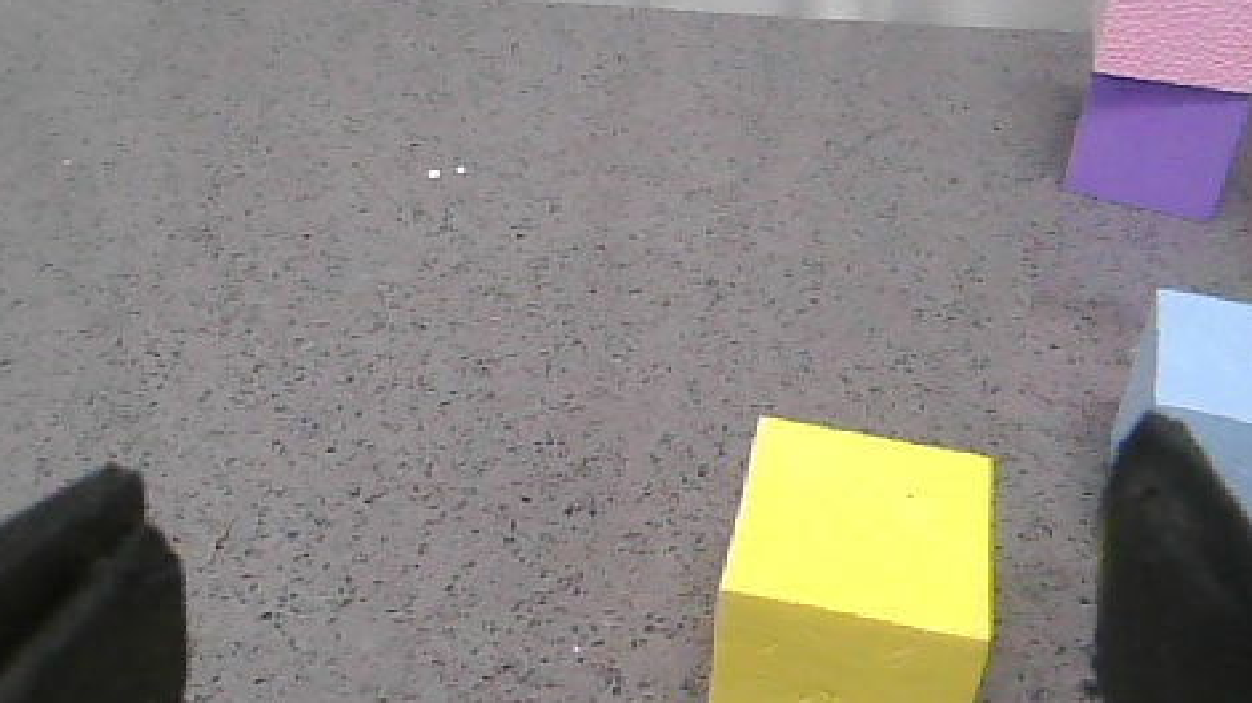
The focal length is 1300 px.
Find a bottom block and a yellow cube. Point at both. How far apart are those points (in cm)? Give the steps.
Bottom block: at (1154, 142), depth: about 53.1 cm
Yellow cube: at (851, 629), depth: about 29.0 cm
Difference across the image: about 20.6 cm
Depth difference = 53.1 - 29.0 = 24.1 cm
Total distance = sqrt(difference across the image^2 + depth difference^2) = sqrt(20.6^2 + 24.1^2) = 31.7 cm
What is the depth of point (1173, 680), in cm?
9.0
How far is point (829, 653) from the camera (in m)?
0.30
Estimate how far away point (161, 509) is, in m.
0.39
